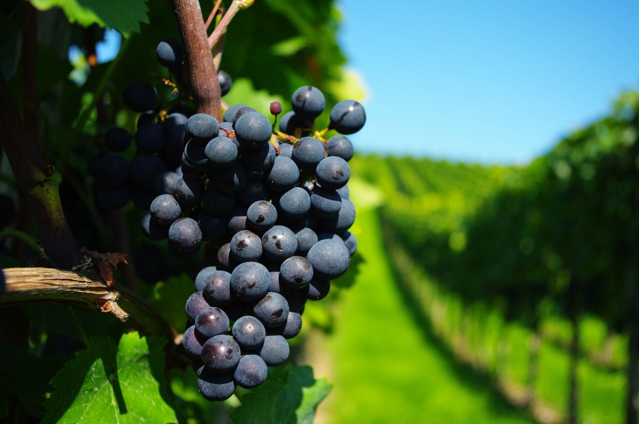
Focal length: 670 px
From one end to the other, the grape cluster located at x=241, y=219 is roughly 5 in.
The true width of the grape cluster located at x=241, y=219 is 3 in.
